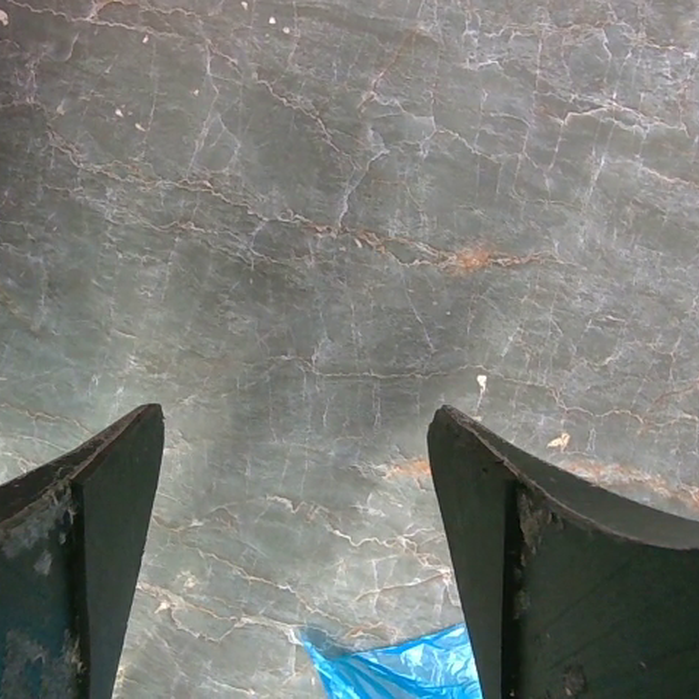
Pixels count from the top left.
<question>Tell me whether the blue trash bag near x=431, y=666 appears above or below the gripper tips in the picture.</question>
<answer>In the picture, the blue trash bag near x=431, y=666 is below the gripper tips.</answer>
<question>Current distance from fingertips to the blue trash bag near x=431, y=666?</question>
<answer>I estimate 7.9 inches.</answer>
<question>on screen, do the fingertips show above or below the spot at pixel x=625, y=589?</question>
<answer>In the frame, the fingertips are above the spot at pixel x=625, y=589.</answer>
